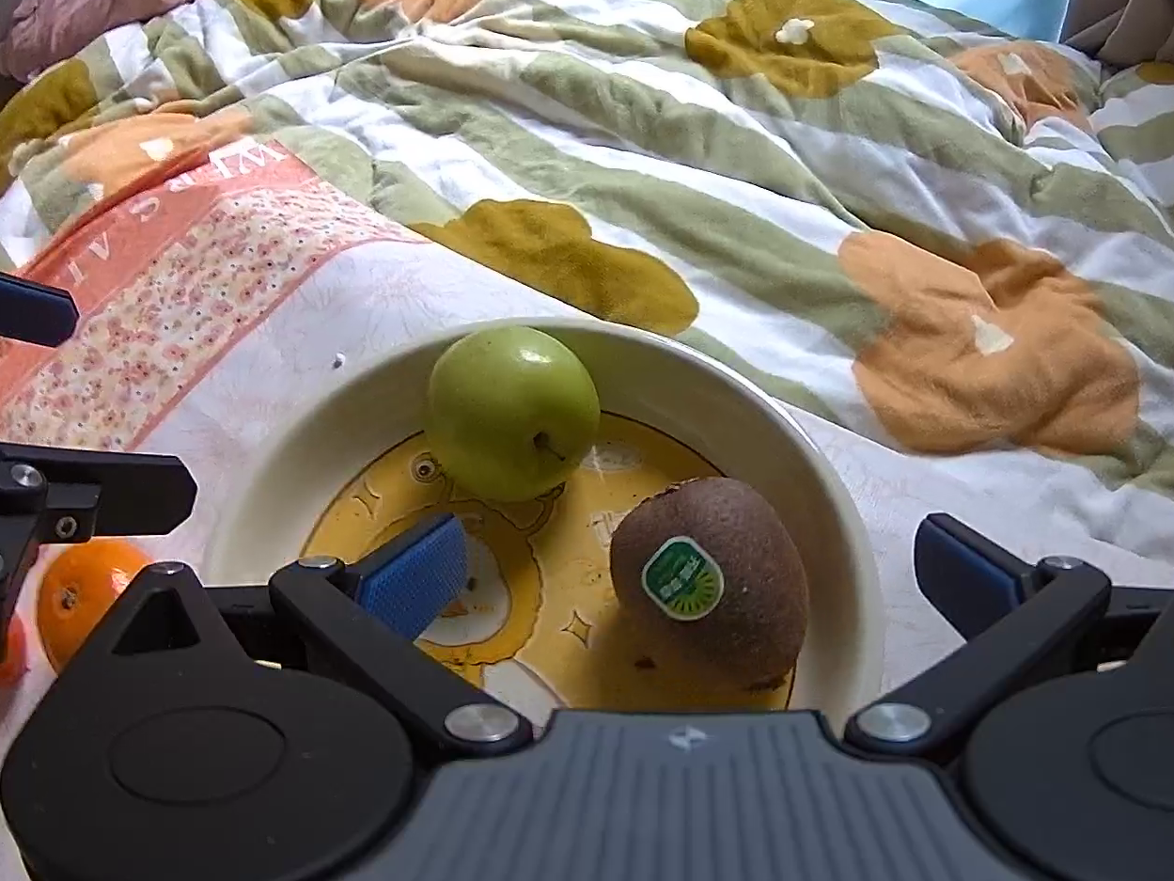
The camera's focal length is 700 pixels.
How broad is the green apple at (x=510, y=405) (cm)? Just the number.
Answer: 5.3
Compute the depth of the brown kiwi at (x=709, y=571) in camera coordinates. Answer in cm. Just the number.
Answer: 17.1
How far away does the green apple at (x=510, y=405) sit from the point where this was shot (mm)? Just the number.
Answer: 197
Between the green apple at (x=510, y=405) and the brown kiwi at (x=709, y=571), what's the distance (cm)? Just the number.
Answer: 7.3
